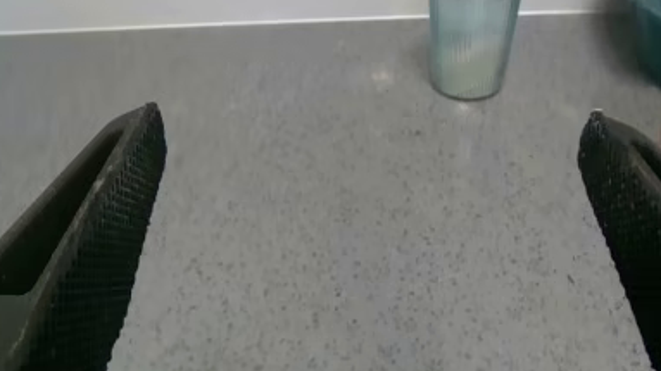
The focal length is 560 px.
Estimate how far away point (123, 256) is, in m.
0.097
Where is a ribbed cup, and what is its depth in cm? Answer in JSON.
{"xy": [484, 38], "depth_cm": 49.3}
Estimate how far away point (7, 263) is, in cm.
7.8
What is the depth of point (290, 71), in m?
0.615
